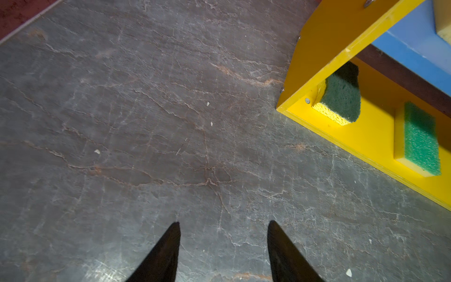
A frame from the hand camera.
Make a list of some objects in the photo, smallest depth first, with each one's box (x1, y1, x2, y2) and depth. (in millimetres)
- yellow shelf: [277, 0, 424, 112], 177 mm
- green yellow sponge: [312, 62, 361, 125], 251 mm
- yellow shelf: [281, 58, 451, 210], 278 mm

